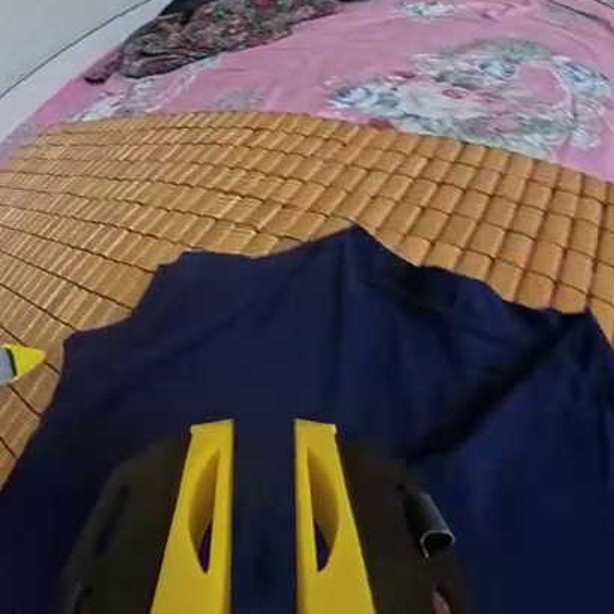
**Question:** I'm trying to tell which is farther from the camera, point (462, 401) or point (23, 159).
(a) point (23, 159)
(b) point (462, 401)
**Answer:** a

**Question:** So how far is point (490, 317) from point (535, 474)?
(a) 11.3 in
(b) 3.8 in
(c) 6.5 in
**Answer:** b

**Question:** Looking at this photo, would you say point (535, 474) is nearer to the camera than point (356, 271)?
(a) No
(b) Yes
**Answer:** b

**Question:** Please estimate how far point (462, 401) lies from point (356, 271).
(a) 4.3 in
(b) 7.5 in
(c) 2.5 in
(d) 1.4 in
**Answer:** a

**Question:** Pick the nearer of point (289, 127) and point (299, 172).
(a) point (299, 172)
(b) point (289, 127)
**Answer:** a

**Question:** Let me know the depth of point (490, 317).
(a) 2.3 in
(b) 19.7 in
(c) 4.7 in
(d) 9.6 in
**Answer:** d

